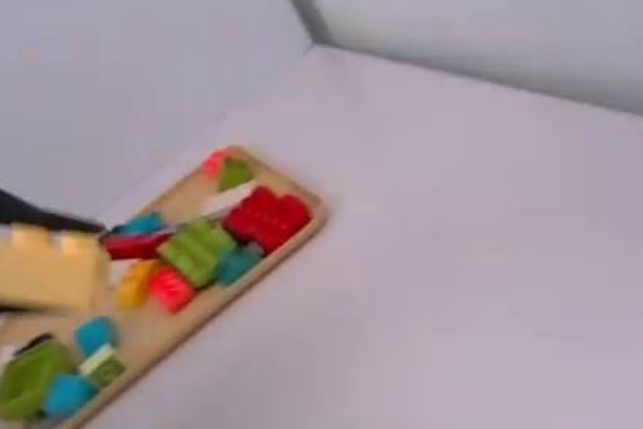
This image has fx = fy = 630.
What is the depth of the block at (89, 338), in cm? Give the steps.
True span: about 3.7 cm
Opposite edges: (77, 344), (113, 327)
Span in pixels = sqrt((113 - 77)^2 + (344 - 327)^2) = 40 px
Depth = focal length * true span / span in pixels = 630 * 3.7 / 40 = 58.3 cm
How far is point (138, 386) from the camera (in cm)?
54.8
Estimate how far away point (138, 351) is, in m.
0.584
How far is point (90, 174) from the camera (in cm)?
83.8
